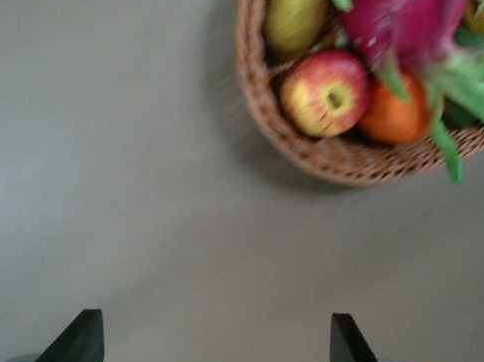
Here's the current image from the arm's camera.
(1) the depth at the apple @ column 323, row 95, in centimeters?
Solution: Approximately 31.1 cm.
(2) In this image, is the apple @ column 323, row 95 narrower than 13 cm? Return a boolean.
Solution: True
